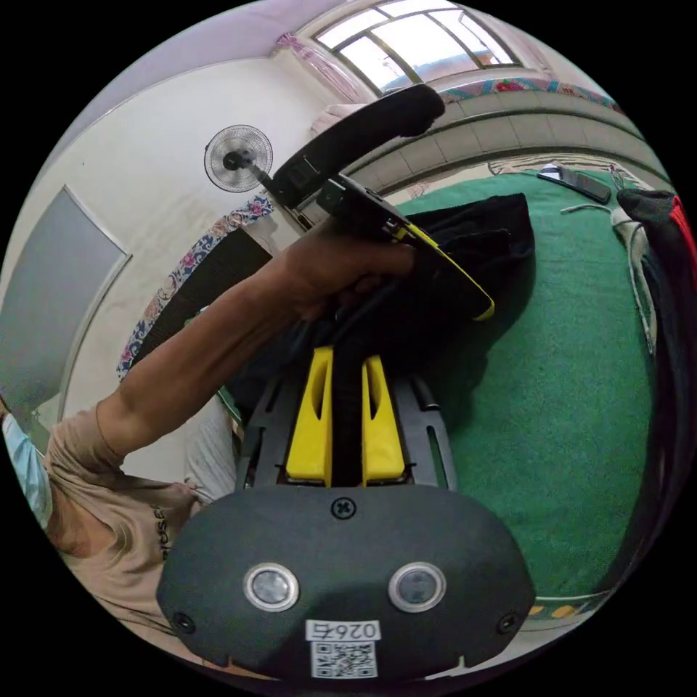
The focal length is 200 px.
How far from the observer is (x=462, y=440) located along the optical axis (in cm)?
17.2

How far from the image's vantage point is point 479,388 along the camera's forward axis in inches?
7.38

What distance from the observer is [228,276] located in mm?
1337

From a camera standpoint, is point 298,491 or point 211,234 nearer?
point 298,491

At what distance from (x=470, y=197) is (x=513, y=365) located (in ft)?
1.499

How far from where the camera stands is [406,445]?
66 mm

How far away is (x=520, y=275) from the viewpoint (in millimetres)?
196

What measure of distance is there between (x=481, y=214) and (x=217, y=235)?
1689 millimetres

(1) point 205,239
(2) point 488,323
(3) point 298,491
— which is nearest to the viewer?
(3) point 298,491

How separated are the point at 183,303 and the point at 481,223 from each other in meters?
1.675

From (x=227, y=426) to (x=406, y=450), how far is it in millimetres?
698

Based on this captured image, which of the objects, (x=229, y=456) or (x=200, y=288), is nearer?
(x=229, y=456)

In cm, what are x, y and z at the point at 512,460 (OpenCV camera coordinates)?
(14.6, 9.8, 13.4)

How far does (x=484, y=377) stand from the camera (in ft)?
0.620

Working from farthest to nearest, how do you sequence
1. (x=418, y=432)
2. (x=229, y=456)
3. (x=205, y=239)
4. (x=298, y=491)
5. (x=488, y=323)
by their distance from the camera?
1. (x=205, y=239)
2. (x=229, y=456)
3. (x=488, y=323)
4. (x=418, y=432)
5. (x=298, y=491)

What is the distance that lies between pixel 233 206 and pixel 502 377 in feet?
6.780

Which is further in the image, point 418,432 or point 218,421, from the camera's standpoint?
point 218,421

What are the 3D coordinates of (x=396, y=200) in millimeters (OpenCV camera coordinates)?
(181, -610, 675)

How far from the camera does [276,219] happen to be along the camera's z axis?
1.639 meters

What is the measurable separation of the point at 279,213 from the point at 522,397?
2.207m

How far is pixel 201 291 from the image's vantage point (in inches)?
47.92

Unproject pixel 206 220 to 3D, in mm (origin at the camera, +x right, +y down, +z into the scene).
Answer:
(-1177, -1069, 1198)

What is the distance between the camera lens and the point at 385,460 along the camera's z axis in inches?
2.44
